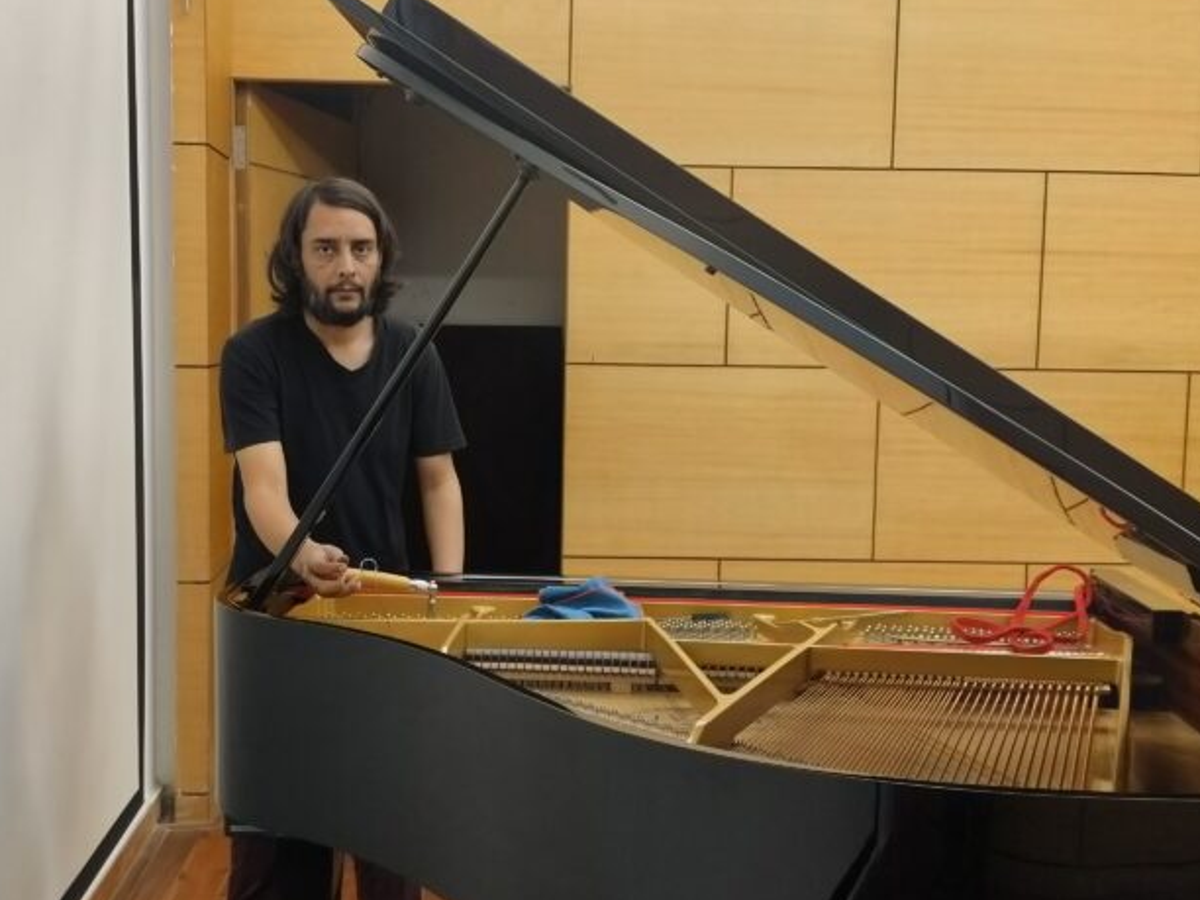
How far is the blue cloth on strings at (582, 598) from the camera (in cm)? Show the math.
Opposite edges: (524, 613), (640, 613)
Physical span: about 18.6 cm
Span in pixels = 640 - 524 = 116 px
Focal length: about 1300 px
Distance from the camera = focal length * physical span / span in pixels = 1300 * 18.6 / 116 = 208.4 cm
